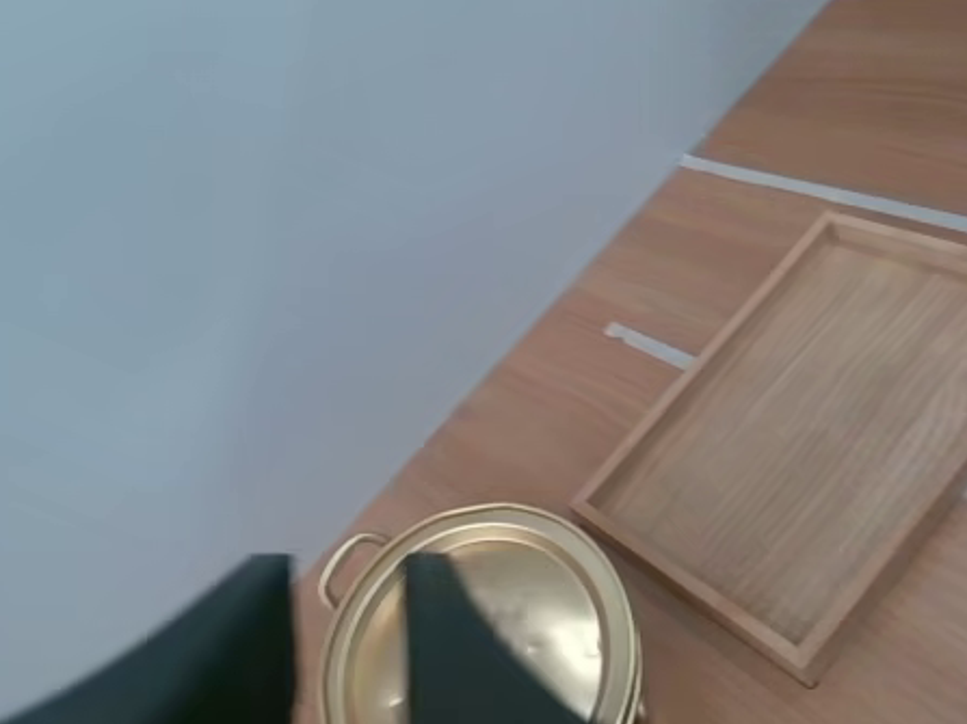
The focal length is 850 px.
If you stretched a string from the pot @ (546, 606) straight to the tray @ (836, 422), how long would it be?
0.200 m
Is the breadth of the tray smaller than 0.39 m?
yep
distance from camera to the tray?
0.471 m
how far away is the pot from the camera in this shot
0.415 m
